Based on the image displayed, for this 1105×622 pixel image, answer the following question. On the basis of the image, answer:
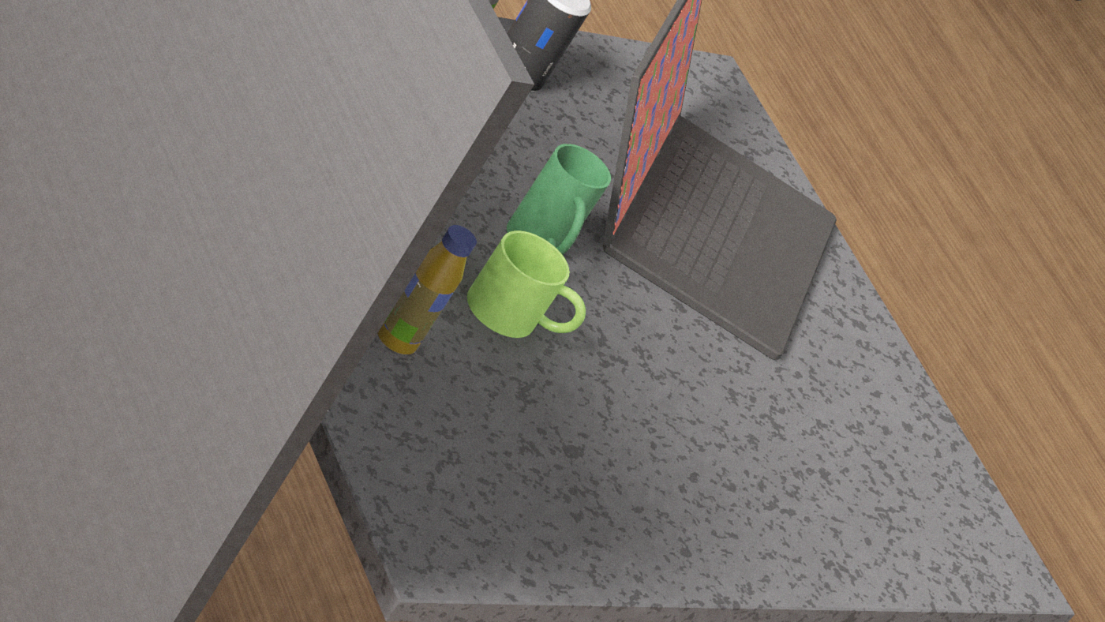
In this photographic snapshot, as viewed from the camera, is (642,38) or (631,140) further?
(642,38)

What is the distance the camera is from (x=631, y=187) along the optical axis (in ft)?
10.035

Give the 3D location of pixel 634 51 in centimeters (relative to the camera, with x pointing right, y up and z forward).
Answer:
(9.8, 30.9, 337.5)

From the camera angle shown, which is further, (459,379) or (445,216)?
(459,379)

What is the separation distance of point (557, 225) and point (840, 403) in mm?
375

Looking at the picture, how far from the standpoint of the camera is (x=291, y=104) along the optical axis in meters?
2.250

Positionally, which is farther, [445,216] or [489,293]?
[489,293]

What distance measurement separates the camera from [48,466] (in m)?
2.543

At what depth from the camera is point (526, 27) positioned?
3.139m

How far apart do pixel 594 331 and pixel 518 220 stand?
14.5cm

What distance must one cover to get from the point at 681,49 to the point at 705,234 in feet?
0.693

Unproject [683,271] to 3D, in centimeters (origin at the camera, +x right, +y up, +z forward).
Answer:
(14.2, 4.3, 305.0)

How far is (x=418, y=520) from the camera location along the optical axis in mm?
2554

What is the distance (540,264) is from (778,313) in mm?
349

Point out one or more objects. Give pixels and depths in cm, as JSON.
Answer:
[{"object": "bottle", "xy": [428, 292], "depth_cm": 267.4}]

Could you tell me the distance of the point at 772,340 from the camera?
3.038m

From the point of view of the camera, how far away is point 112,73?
2.501 m

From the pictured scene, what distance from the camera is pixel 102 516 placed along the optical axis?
2.453 m
